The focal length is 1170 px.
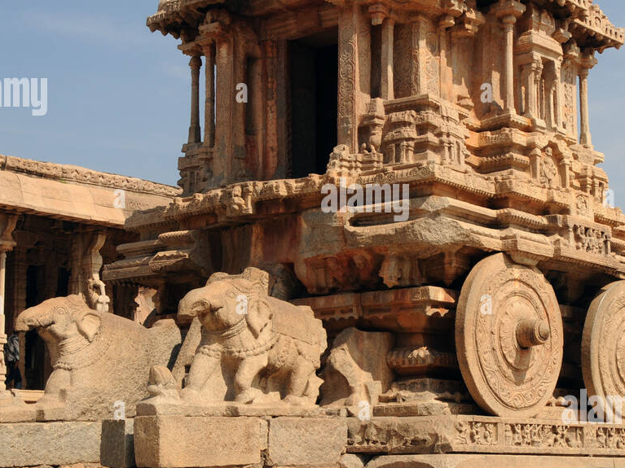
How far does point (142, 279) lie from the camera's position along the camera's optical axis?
54.1 feet

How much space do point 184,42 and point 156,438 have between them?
8783mm

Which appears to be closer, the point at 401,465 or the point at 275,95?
the point at 401,465

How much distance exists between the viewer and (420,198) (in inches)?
528

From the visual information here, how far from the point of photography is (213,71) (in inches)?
667

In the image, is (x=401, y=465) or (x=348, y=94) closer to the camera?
(x=401, y=465)

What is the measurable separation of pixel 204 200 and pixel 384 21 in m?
3.30

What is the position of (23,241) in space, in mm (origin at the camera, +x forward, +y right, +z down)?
(34253, -8353, 213)

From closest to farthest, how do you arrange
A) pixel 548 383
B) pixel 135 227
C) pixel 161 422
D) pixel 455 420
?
pixel 161 422 < pixel 455 420 < pixel 548 383 < pixel 135 227

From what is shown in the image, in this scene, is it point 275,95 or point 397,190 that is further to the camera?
point 275,95

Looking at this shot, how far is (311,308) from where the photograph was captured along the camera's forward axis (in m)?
14.0

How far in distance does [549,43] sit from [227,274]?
6.28 metres

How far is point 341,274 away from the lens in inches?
551

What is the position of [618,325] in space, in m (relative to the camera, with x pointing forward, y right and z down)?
(15.14, 4.00, 1.20)

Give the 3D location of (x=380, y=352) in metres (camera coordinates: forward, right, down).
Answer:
(13.63, 0.79, 1.38)

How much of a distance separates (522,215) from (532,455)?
314 cm

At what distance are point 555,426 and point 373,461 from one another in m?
2.54

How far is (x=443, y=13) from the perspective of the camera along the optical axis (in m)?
15.4

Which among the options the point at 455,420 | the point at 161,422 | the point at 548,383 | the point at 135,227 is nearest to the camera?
the point at 161,422

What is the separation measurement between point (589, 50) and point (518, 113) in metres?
3.35

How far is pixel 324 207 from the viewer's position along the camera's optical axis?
13946 millimetres

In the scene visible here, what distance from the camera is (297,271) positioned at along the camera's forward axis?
46.9 ft

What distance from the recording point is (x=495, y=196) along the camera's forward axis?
14.4 meters
